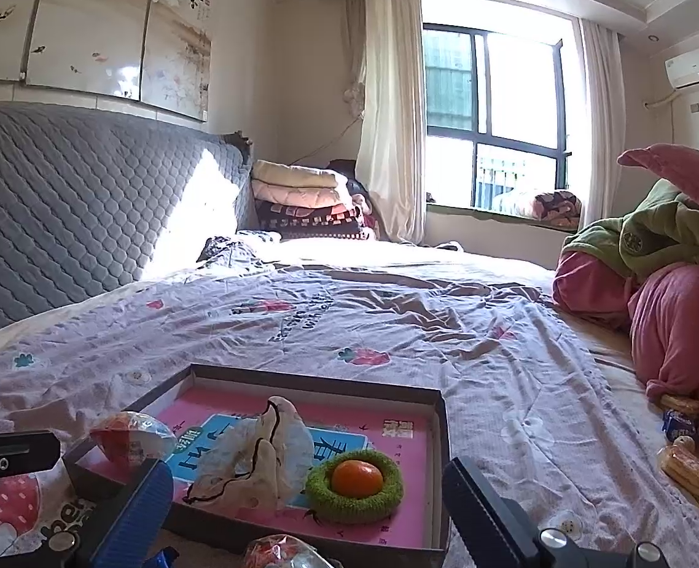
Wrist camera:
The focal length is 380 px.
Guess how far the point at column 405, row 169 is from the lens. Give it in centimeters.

268.3

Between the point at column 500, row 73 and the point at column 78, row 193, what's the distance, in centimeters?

376.8

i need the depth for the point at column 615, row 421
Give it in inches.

14.1

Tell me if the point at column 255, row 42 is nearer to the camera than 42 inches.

no

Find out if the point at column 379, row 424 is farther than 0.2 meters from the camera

yes

